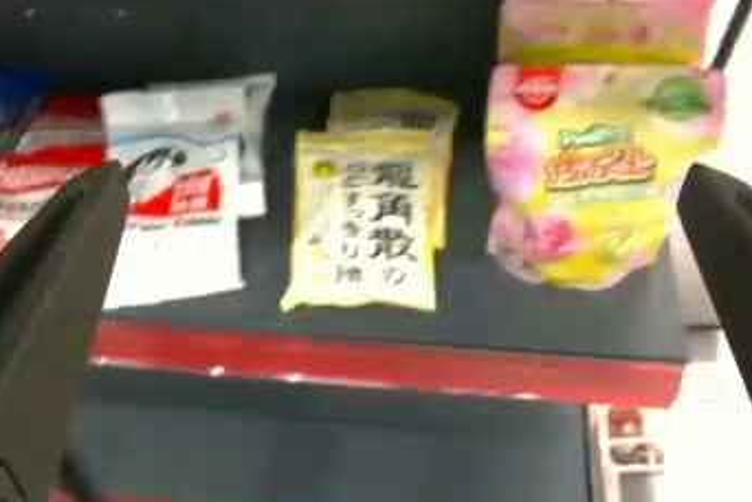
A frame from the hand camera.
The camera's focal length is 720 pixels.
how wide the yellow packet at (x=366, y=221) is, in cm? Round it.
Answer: 12 centimetres
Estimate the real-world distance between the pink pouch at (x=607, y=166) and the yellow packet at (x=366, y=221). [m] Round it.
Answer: 0.22 metres
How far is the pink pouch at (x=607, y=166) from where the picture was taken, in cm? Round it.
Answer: 55 centimetres
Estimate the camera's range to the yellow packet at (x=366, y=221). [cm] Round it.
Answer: 66 centimetres
